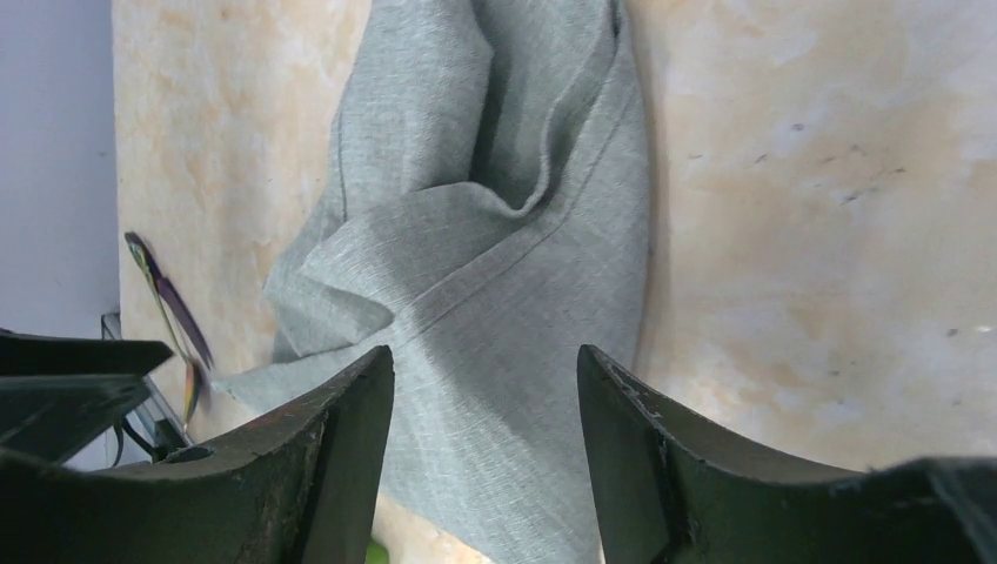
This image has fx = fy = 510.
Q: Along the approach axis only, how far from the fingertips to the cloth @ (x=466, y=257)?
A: 44 mm
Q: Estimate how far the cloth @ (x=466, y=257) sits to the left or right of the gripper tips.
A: 8 mm to the left
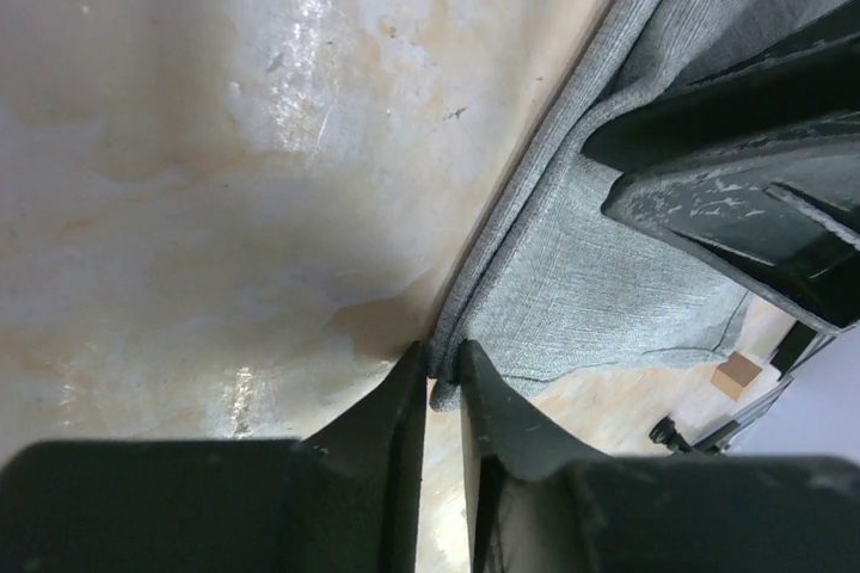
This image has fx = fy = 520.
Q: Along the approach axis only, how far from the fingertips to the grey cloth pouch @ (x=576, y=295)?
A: 32 mm
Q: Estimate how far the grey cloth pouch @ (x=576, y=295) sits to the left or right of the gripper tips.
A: 47 mm to the right
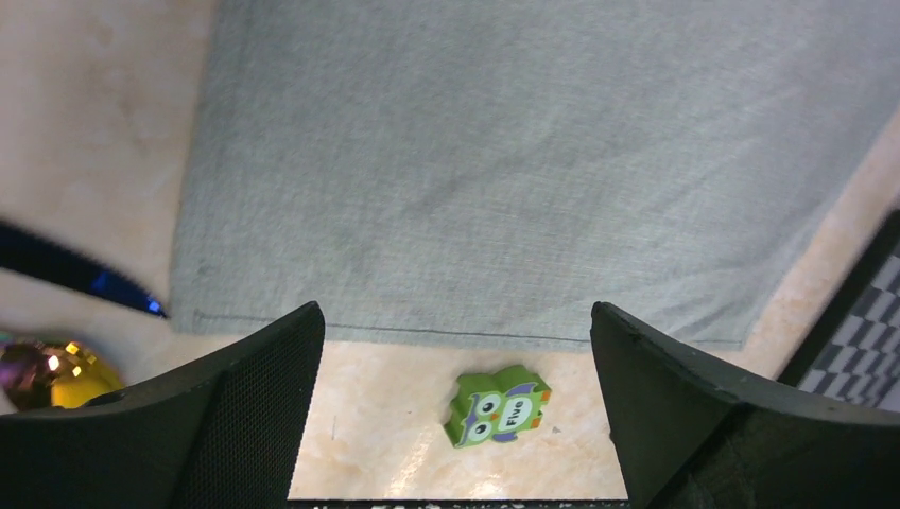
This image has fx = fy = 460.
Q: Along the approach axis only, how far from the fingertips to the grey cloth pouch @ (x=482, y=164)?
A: 112 mm
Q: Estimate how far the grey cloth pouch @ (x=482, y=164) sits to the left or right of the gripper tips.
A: 13 mm to the right
